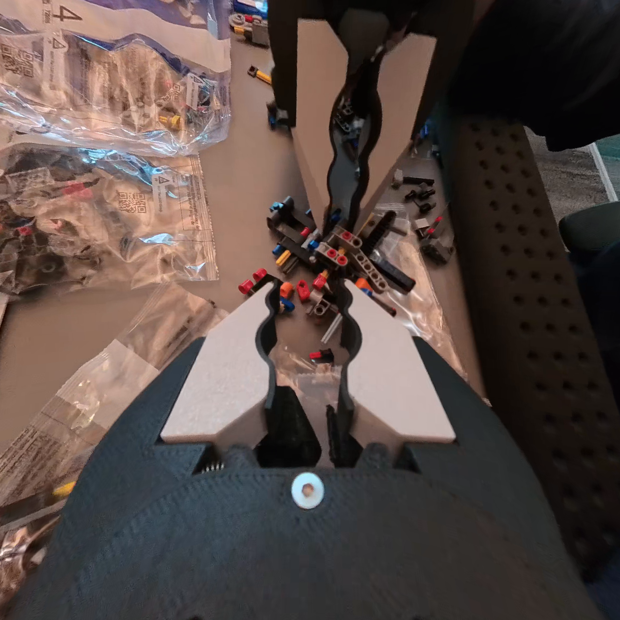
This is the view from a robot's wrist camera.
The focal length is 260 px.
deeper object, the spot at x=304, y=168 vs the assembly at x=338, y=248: assembly at x=338, y=248
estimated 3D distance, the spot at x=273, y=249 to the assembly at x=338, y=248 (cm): 5.5
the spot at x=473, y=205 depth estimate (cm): 22.4
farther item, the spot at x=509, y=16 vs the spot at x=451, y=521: spot at x=509, y=16
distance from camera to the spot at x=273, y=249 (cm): 20.4
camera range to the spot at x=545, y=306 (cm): 20.5
